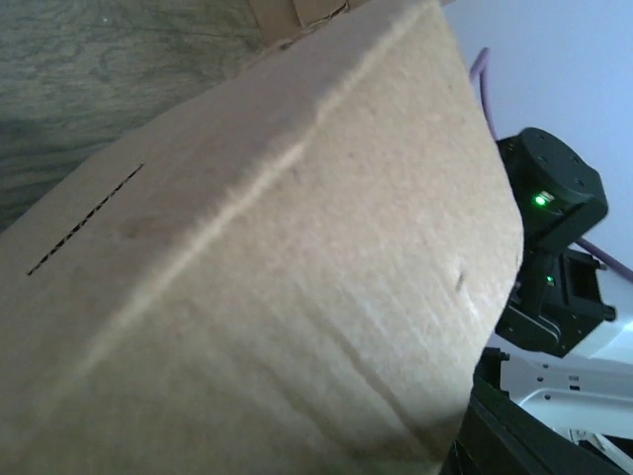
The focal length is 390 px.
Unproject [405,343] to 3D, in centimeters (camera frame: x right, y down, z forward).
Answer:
(1.4, 1.7, 6.5)

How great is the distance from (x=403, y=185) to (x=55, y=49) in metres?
0.287

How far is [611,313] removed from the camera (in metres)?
0.268

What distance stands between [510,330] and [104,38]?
0.369 metres

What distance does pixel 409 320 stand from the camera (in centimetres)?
6.6

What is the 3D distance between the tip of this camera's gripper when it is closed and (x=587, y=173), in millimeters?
229

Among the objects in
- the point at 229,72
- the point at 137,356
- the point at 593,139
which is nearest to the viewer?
the point at 137,356

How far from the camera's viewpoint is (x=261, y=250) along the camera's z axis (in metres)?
0.053

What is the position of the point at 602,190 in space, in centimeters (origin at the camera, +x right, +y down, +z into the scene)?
(17.2, -3.1, 23.4)

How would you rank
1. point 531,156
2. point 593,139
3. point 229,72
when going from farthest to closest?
point 593,139, point 229,72, point 531,156

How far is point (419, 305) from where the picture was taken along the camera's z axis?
0.221 ft

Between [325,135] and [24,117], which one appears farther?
[24,117]

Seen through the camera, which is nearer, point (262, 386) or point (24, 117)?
point (262, 386)

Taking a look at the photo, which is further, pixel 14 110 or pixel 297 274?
pixel 14 110

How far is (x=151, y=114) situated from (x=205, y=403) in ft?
0.995

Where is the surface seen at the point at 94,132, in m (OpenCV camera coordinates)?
(-0.155, -0.074, 0.263)

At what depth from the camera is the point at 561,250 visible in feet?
0.846

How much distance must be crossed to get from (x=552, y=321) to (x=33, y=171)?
1.172ft

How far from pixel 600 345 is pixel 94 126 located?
396 millimetres

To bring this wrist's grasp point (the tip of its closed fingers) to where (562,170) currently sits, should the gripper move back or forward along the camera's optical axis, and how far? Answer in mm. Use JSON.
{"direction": "forward", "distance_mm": 132}

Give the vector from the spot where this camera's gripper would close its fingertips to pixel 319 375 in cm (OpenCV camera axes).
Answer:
(-0.1, -1.5, -3.8)

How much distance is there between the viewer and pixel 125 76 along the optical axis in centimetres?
28.9

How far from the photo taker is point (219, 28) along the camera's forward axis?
14.94 inches

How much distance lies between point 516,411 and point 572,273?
0.274 meters

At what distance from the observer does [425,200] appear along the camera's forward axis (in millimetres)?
71

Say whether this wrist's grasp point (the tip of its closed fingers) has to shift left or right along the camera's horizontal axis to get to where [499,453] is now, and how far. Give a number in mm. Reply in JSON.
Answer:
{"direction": "right", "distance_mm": 27}

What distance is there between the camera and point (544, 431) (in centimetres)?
5.8
